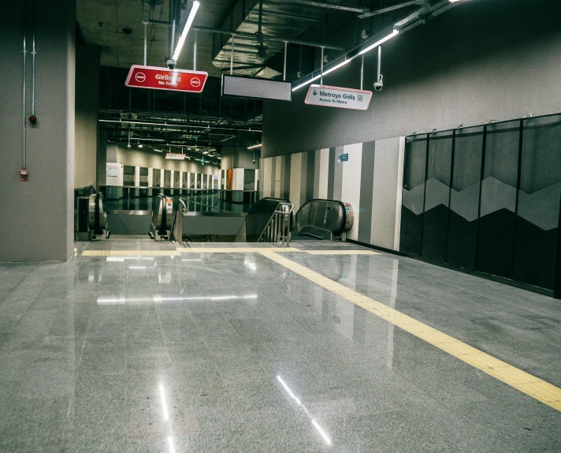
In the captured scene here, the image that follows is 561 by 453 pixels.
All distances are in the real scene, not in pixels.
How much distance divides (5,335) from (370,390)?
2728 mm

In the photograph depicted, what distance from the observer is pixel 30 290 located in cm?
498

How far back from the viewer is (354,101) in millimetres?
8719

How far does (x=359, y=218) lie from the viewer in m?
10.1

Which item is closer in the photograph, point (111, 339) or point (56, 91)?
point (111, 339)

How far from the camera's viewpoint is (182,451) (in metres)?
2.09

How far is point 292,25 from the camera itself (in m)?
9.45

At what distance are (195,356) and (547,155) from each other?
4.78 meters

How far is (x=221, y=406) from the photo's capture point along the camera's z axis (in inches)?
99.9

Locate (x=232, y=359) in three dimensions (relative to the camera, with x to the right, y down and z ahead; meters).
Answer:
(-0.33, 0.91, 3.24)

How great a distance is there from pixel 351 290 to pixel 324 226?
545 cm

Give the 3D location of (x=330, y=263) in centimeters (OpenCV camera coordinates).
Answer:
(79, 59, 740)

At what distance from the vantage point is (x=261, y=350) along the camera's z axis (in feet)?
11.3

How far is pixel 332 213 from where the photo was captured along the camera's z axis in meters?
10.6

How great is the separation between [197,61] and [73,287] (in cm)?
1151

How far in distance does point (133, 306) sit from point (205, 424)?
2394 mm

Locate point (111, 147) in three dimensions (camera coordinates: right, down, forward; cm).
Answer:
(-1108, -519, 3083)

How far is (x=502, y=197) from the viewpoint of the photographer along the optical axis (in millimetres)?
6293

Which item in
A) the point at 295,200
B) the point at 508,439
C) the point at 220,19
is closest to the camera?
the point at 508,439

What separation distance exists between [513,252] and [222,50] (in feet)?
27.5

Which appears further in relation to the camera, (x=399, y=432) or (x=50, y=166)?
(x=50, y=166)

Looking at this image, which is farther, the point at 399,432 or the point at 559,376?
the point at 559,376

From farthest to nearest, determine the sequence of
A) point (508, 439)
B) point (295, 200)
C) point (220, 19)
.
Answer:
point (295, 200), point (220, 19), point (508, 439)
